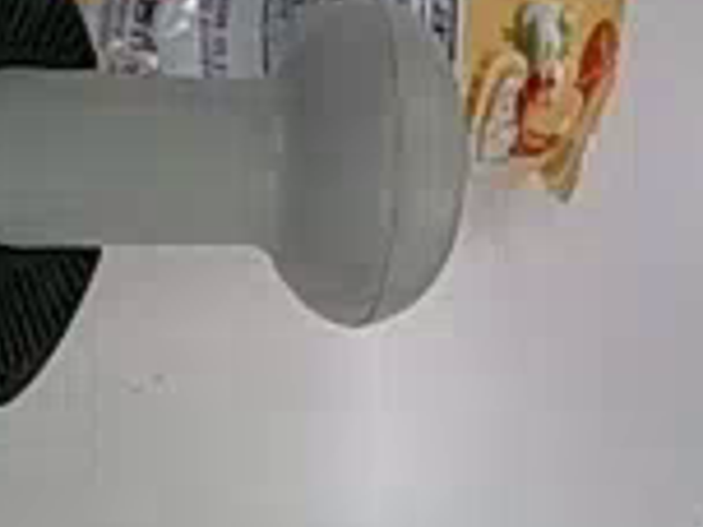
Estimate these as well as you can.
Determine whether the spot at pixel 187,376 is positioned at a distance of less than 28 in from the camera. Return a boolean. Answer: true
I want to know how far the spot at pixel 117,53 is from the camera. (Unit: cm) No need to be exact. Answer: About 26 cm from the camera.
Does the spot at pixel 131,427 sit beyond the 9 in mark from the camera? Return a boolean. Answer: true
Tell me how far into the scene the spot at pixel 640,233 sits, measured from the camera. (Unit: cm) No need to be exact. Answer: Roughly 48 cm from the viewpoint.
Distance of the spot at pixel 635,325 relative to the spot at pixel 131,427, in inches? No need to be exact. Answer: Somewhere around 10 in.
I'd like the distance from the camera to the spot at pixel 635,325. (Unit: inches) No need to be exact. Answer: The camera is 19 in from the spot at pixel 635,325.
